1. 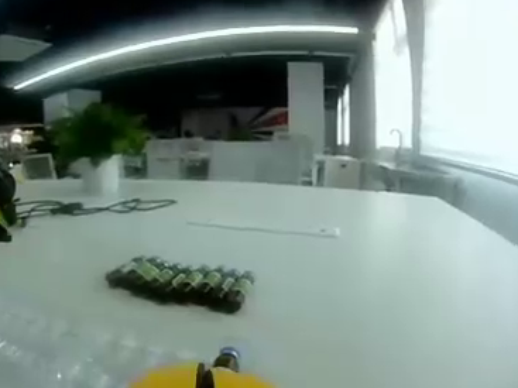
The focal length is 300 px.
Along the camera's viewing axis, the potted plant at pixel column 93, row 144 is 2.7 feet out.
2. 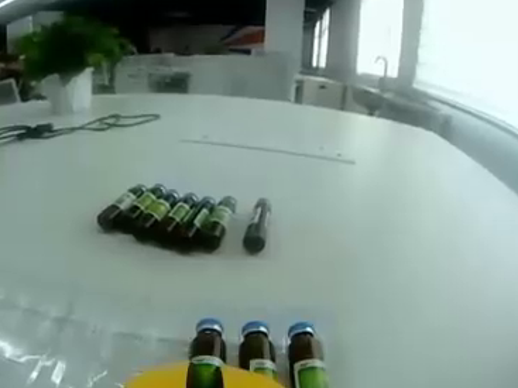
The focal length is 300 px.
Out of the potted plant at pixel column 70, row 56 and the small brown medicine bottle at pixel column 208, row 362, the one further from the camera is the potted plant.
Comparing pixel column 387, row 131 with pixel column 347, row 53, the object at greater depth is pixel column 347, row 53.
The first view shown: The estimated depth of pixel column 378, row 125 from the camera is 12.2 feet.
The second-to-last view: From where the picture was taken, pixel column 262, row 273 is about 1.2 feet away.
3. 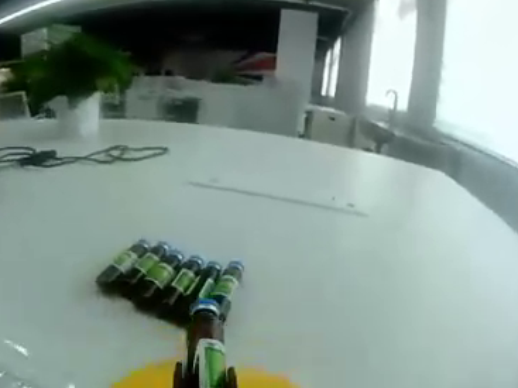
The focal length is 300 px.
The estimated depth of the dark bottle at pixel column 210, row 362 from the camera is 0.3 feet.
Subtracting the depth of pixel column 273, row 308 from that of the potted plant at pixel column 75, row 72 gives 1.3 feet.
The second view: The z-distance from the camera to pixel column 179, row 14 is 14.1 feet.
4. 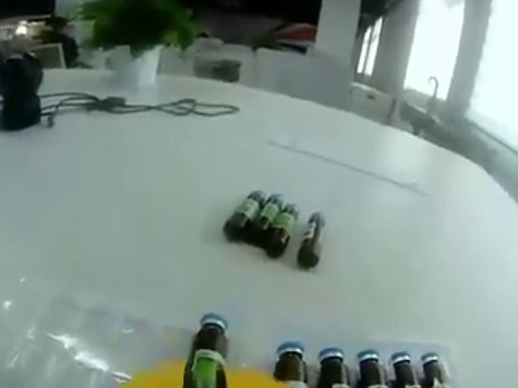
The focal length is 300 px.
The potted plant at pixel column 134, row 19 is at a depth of 2.1 feet.
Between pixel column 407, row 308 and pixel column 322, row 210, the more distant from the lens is pixel column 322, row 210.
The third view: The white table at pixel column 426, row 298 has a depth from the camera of 0.9 feet.
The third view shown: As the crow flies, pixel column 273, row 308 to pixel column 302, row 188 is 1.0 feet.
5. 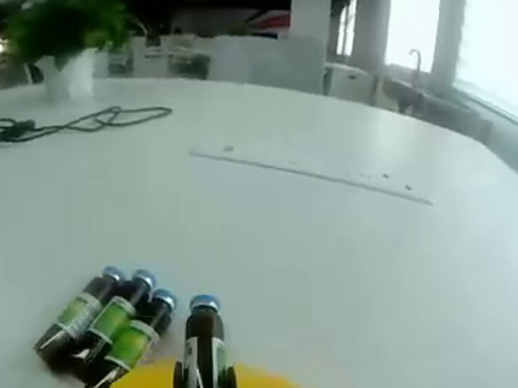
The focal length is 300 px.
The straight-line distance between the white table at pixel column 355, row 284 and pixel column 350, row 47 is 15.9 feet.
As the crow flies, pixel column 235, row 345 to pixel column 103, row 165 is 0.9 feet.
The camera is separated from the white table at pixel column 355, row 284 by 0.6 feet.
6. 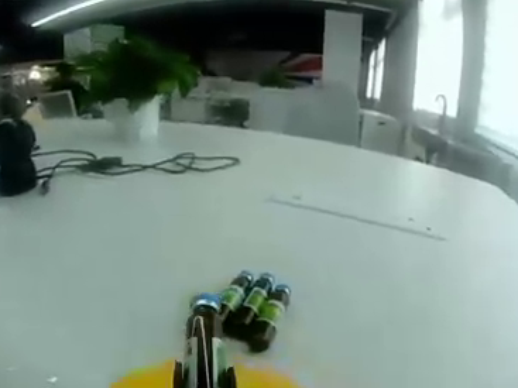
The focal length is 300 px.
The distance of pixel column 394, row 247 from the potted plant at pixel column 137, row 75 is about 2.3 feet.
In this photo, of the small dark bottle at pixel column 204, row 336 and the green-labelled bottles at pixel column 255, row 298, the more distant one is the green-labelled bottles.
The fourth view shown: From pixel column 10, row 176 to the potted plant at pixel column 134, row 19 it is 1.9 feet.
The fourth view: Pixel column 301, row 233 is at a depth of 0.9 feet.
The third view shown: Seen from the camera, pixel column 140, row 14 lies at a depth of 14.1 feet.
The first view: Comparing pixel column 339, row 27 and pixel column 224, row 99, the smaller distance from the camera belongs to pixel column 339, row 27.
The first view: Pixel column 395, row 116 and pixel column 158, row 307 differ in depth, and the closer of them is pixel column 158, row 307.
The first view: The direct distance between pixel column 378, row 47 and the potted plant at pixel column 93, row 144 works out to 12.6 feet.
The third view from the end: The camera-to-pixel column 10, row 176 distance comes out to 0.9 feet.
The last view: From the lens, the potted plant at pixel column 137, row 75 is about 2.3 feet away.
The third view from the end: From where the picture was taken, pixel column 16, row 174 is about 0.9 feet away.
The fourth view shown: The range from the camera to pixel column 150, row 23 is 2.2 feet.
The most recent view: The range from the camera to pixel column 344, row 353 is 0.7 feet.
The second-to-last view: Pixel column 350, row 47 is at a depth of 13.6 feet.
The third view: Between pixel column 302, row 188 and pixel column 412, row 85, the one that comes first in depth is pixel column 302, row 188.
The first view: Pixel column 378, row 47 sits 11.3 feet from the camera.
